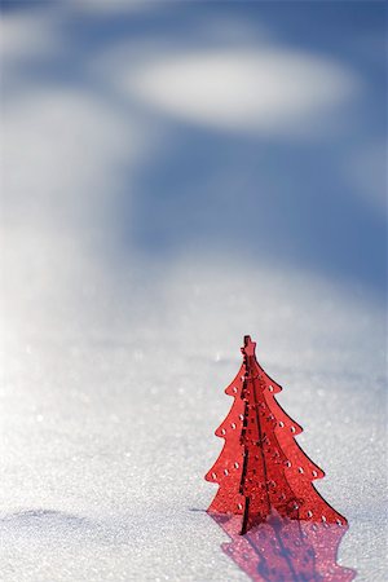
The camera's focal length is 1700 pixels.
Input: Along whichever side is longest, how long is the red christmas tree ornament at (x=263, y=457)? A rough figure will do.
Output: I'd say 0.08 meters.
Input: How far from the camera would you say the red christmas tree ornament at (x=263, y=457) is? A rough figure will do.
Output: Maybe 0.70 meters.
